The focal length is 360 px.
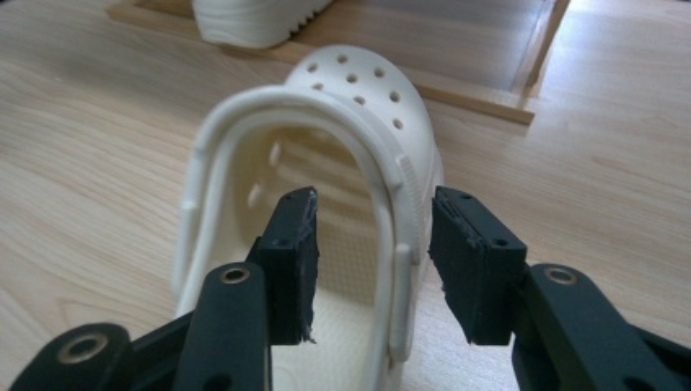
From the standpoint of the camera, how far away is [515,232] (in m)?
0.207

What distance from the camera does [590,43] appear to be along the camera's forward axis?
0.322 metres

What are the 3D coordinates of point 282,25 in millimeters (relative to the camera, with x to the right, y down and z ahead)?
(-57, -155, 322)

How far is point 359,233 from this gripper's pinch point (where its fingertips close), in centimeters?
10.1

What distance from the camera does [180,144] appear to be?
0.887ft

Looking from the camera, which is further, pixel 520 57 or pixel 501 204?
pixel 520 57

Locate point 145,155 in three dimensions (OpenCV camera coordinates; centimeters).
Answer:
(-15.0, -3.0, 26.5)

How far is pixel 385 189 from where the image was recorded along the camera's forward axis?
4.18 inches

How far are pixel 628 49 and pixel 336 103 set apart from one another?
347 mm

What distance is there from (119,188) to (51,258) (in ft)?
0.190

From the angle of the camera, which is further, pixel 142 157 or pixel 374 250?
pixel 142 157

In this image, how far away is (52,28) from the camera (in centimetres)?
40.2

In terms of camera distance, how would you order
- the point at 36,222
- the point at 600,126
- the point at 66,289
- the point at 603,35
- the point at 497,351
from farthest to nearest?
the point at 603,35 > the point at 600,126 > the point at 36,222 > the point at 66,289 > the point at 497,351

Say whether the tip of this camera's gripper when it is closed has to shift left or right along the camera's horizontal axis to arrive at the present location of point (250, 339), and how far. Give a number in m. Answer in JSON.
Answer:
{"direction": "left", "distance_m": 0.023}

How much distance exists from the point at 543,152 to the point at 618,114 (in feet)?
0.249

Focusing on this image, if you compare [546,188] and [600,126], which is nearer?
[546,188]

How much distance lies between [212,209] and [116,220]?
0.464 feet

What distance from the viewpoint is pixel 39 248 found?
0.719 ft

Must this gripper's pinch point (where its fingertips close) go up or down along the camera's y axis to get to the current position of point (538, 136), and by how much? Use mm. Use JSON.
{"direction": "up", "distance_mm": 49}

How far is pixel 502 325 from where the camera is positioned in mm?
75

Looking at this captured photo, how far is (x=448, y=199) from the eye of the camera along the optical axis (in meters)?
0.095

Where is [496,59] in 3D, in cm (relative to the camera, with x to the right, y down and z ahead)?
(13.2, -11.8, 30.7)

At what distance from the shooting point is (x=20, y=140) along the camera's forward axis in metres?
0.284

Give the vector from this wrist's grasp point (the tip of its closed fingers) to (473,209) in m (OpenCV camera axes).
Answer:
(0.023, -0.003, -0.024)

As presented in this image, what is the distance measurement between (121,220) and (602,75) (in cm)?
38.3

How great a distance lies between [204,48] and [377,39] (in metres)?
0.173

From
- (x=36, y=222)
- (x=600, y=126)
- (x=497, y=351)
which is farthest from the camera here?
(x=600, y=126)
